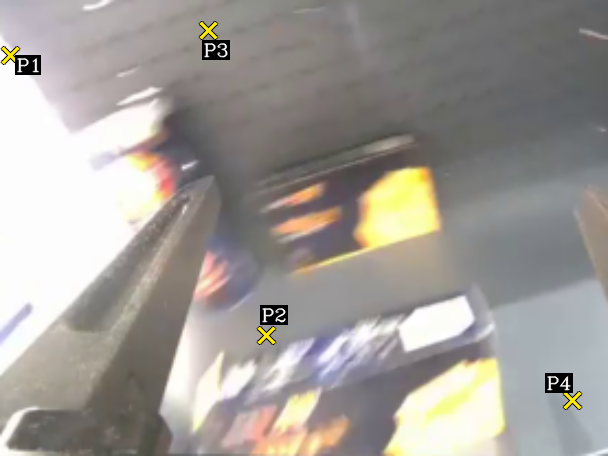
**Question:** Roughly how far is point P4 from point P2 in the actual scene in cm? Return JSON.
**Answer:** {"result_cm": 25}

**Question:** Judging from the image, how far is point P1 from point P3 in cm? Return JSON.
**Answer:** {"result_cm": 17}

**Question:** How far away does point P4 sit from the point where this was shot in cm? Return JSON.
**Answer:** {"result_cm": 29}

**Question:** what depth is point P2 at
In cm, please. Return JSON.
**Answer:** {"result_cm": 42}

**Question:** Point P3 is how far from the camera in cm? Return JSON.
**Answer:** {"result_cm": 39}

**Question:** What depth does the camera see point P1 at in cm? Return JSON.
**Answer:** {"result_cm": 42}

